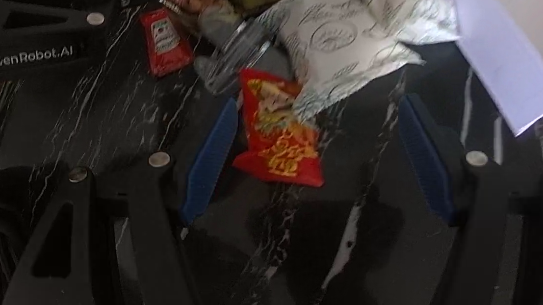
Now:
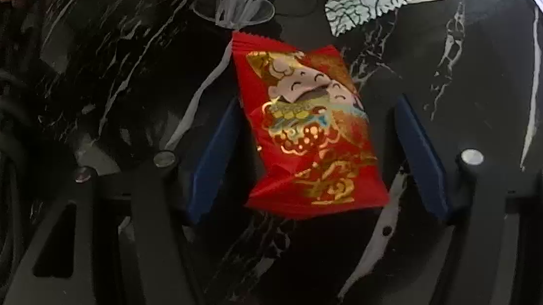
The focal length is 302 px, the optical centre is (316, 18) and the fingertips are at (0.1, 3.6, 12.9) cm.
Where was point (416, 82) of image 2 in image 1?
[364, 141]
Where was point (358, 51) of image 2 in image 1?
[321, 123]
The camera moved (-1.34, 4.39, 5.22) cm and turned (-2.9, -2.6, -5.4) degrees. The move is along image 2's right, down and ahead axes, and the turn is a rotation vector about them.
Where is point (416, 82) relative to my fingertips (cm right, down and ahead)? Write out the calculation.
Same point in image 1: (364, 141)
Lens distortion: small
Without the rotation = (364, 141) rotated by (2.9, 2.6, 5.4) degrees = (366, 129)
Disparity in x = 366 - 416 = -50 px
Pixels from centre = 366 - 316 = 50 px
Depth = (focal length · move right - pixels from centre · move ahead) / disparity = (302 · (-1.34) - 50 · 5.22) / (-50) = (-404.68 - 261) / (-50) = -665.68 / (-50) = 13.3 cm
Right of the camera ≈ 4.7 cm
Down from the camera ≈ 3.0 cm
From the fingertips = (right, down, depth) - fingertips = (4.7, 3.0, 13.3) - (0.1, 3.6, 12.9) = (4.6, -0.6, 0.4) cm
Would closing now pinch that exact spot? maybe
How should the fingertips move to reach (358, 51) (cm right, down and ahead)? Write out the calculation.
Same point in image 1: (321, 123)
Lens distortion: too large to triangulate
Depth ≈ 14.1 cm
Right of the camera = (x - centre x) · depth / focal length = (358 - 316) · 14.1 / 302 = 2.0 cm
Down from the camera = (y - centre y) · depth / focal length = (51 - 18) · 14.1 / 302 = 1.5 cm
From the fingertips = (right, down, depth) - fingertips = (2.0, 1.5, 14.1) - (0.1, 3.6, 12.9) = (1.9, -2.1, 1.2) cm
Would closing now pinch that exact spot? no
